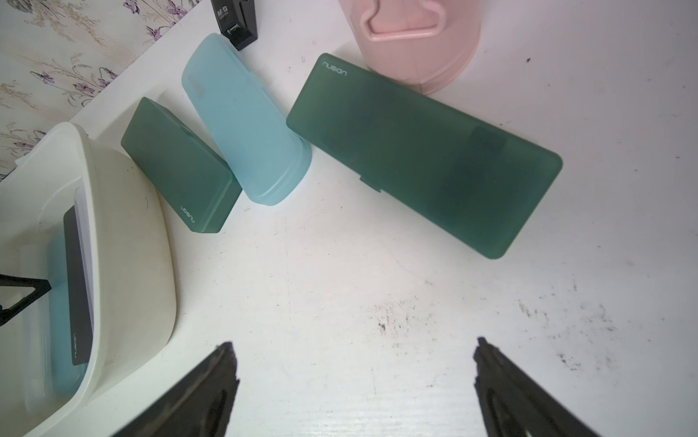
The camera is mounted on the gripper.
Which side edge of the image, left or right, would the blue case @ (x=241, y=120) reach first if pushed sideways along the shortest route out? Return JSON. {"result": "left"}
Should a stitched panorama frame go on the left or right edge to reveal more space on the side of the gripper opposite the pink pen cup @ (x=416, y=45)? Return JSON. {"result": "left"}
